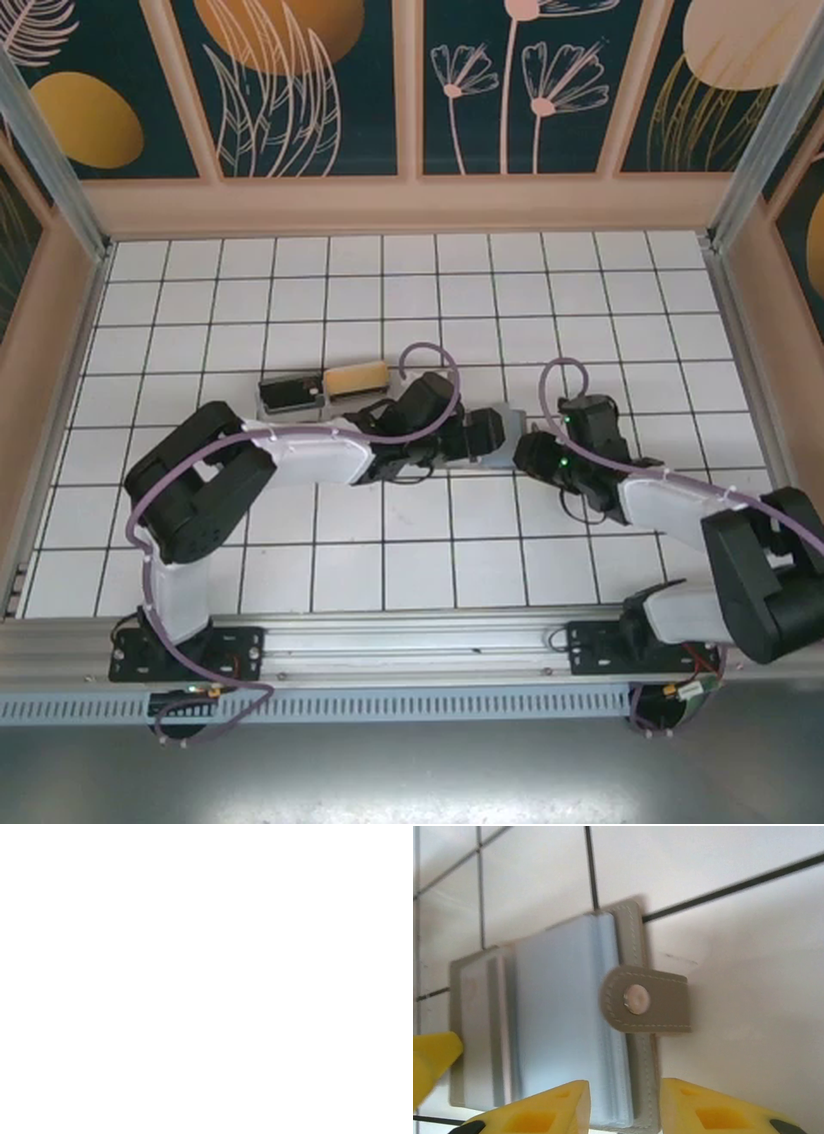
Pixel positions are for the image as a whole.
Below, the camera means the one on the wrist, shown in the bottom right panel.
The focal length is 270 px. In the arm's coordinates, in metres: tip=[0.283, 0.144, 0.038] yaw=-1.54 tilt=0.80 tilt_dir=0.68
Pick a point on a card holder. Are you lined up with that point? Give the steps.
Card holder: at (564, 1025)
Going straight down, the gripper lands at: (653, 1082)
Offset right in the image ≈ -0.043 m
Offset up in the image ≈ 0.024 m
Image right, in the arm's axes = (cos(yaw), sin(yaw)) = (cos(-1.54), sin(-1.54)) = (0.031, -1.000)
Image up, in the arm's axes = (-sin(yaw), cos(yaw)) = (1.000, 0.031)
Move = offset right × image right + offset up × image up = -0.043 × (0.031, -1.000) + 0.024 × (1.000, 0.031) = (0.023, 0.044) m
New position = tip + move = (0.283, 0.144) + (0.023, 0.044) = (0.306, 0.188) m
Length of the move = √(0.023² + 0.044²) = 0.050 m
Lined up (within 0.02 m)? 0.050 ≥ 0.02, so no
